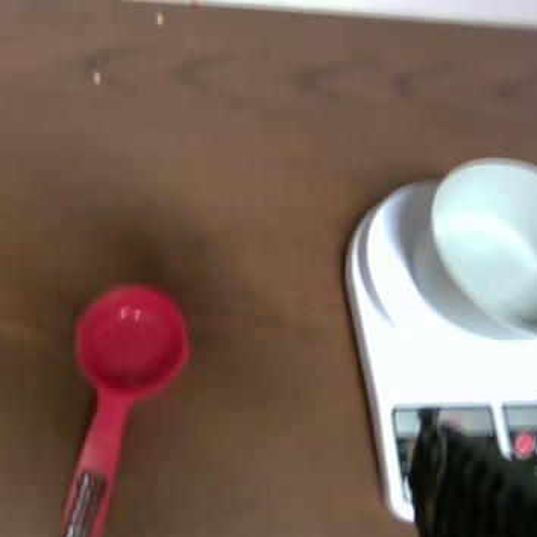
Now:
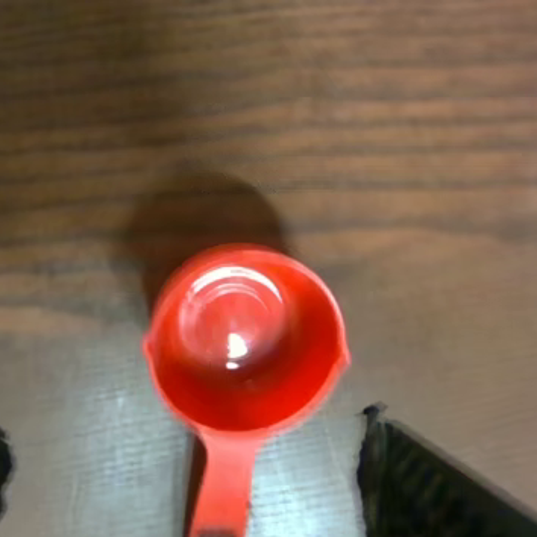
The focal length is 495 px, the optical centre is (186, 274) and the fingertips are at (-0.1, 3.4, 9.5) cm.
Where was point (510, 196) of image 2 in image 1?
[305, 312]
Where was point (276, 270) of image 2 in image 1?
[157, 310]
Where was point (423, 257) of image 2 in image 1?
[255, 337]
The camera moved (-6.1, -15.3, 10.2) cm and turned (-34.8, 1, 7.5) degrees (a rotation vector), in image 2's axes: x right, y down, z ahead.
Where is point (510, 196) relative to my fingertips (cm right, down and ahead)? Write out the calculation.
Match in image 1: (305, 312)
Lens distortion: small
Without the rotation = (305, 312) rotated by (34.8, -1, -7.5) degrees = (297, -35)
Parallax in y = -35 − 196 = -231 px
Pixels from centre = -35 − 274 = -309 px
Depth = (focal length × move down − pixels from centre × move ahead) ÷ parallax = (495 × (-15.3) − (-309) × 10.2) ÷ (-231) = (-7573.5 − (-3151.8)) ÷ (-231) = -4421.7 ÷ (-231) = 19.1 cm
Right of the camera ≈ 12.7 cm
Down from the camera ≈ -3.0 cm
Offset = (right, down, depth) − fingertips = (12.7, -3.0, 19.1) − (-0.1, 3.4, 9.5) = (12.8, -6.4, 9.6) cm
Between the fingers? no
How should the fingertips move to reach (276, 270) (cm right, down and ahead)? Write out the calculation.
Match in image 1: (157, 310)
Lens distortion: small
Without the rotation = (157, 310) rotated by (34.8, -1, -7.5) degrees = (126, -13)
Parallax in y = -13 − 270 = -283 px
Pixels from centre = -13 − 274 = -287 px
Depth = (focal length × move down − pixels from centre × move ahead) ÷ parallax = (495 × (-15.3) − (-287) × 10.2) ÷ (-283) = (-7573.5 − (-2927.4)) ÷ (-283) = -4646.1 ÷ (-283) = 16.4 cm
Right of the camera = (x − centre x) × depth ÷ focal length = (276 − 186) × 16.4 ÷ 495 = 3.0 cm
Down from the camera = (y − centre y) × depth ÷ focal length = (270 − 274) × 16.4 ÷ 495 = -0.1 cm
Offset = (right, down, depth) − fingertips = (3.0, -0.1, 16.4) − (-0.1, 3.4, 9.5) = (3.1, -3.5, 6.9) cm
Between the fingers? no
